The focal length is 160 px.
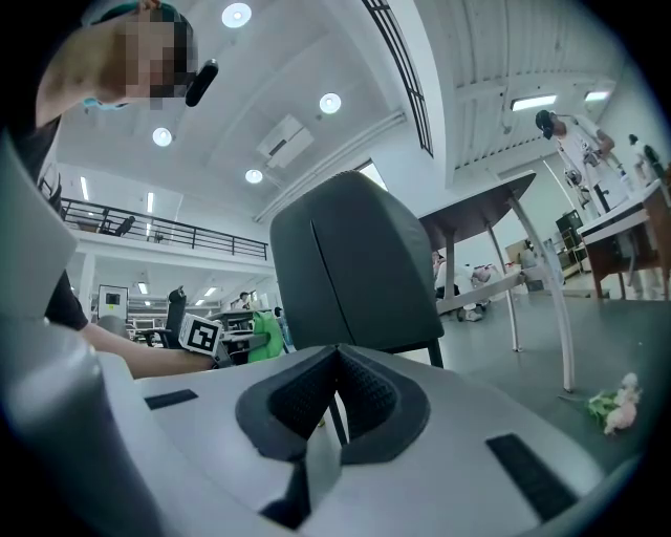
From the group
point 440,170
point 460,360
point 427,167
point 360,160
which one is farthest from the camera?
point 360,160

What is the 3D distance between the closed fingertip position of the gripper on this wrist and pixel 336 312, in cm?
25.8

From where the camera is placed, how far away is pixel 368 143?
4020 mm

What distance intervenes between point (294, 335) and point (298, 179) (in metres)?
5.44

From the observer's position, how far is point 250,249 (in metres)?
5.41

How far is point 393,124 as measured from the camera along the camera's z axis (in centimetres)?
347.8

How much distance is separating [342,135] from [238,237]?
496.1 cm

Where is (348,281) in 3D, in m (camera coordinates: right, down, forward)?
(0.027, 0.032, 0.344)

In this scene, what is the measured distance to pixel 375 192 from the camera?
0.32 m

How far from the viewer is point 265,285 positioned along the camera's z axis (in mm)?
5888

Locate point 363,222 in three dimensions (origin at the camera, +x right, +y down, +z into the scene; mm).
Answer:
(58, -93, 328)

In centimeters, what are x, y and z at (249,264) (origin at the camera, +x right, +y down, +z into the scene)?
(-290.9, -6.4, 493.1)

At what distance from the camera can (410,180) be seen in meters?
3.45

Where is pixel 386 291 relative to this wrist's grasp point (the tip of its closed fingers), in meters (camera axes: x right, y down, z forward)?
(0.109, -0.004, 0.206)

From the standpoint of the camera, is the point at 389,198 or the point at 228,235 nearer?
the point at 389,198

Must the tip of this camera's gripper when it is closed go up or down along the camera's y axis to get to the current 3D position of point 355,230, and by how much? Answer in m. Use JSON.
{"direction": "up", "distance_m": 0.131}

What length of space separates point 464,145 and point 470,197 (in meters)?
3.43

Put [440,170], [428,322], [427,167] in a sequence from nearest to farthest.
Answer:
[428,322]
[440,170]
[427,167]

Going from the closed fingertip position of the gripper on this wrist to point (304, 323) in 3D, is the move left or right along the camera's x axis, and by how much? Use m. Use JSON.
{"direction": "left", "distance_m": 0.076}

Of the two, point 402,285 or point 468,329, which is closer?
point 402,285

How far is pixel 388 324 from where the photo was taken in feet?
1.02

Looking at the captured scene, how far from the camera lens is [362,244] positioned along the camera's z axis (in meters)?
0.33

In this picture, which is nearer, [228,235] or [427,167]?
[427,167]

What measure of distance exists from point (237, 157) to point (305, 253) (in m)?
6.18

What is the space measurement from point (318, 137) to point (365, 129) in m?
1.56

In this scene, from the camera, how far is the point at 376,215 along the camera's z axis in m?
0.32

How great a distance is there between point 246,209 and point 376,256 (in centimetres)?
679.9
